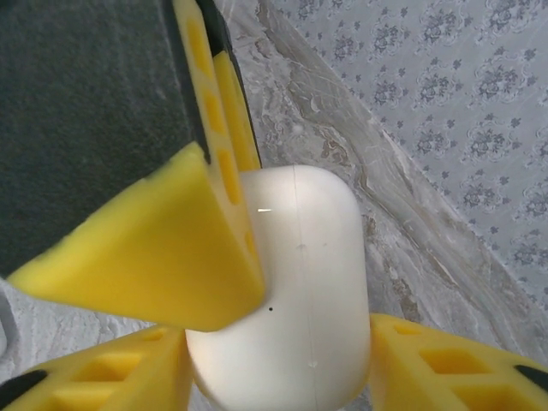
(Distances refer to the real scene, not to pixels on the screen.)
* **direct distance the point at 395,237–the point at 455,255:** 4 inches
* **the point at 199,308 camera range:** 3 inches
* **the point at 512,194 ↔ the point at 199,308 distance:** 22 inches
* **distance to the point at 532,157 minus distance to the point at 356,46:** -5 inches
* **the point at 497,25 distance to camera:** 17 inches
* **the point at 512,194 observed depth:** 19 inches
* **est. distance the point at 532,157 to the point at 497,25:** 7 inches
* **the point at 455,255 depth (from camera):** 19 inches
